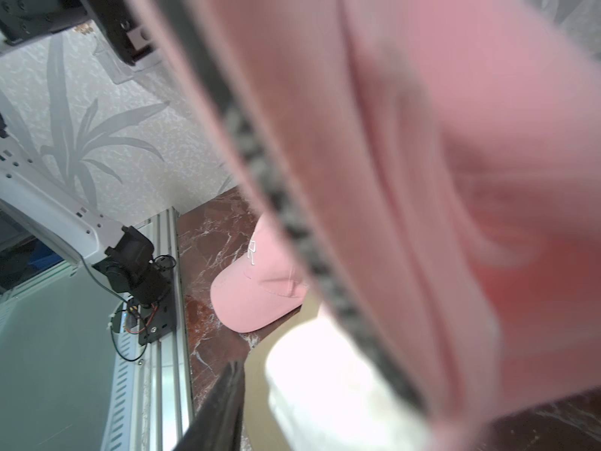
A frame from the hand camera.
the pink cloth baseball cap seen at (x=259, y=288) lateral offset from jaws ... left 3.6 cm
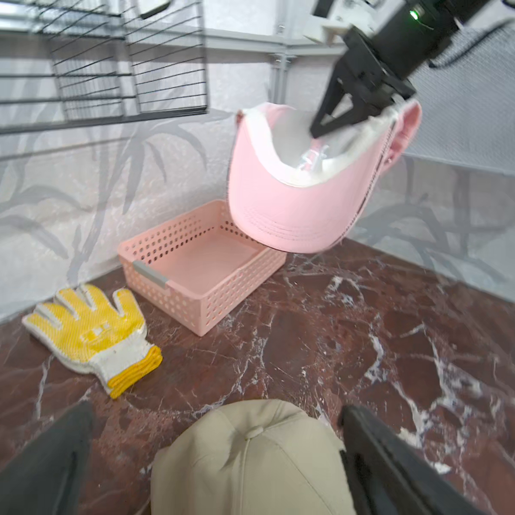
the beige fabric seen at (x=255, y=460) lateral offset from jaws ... right 2.8 cm
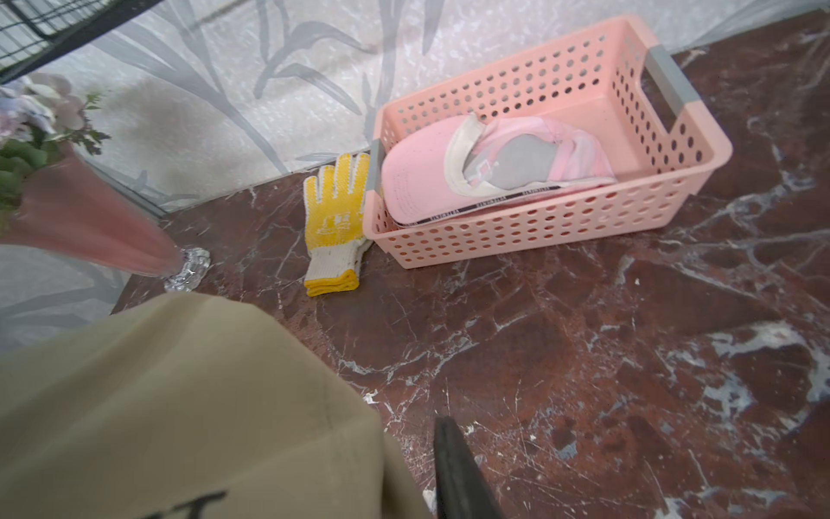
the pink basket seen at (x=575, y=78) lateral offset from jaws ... right 20.3 cm
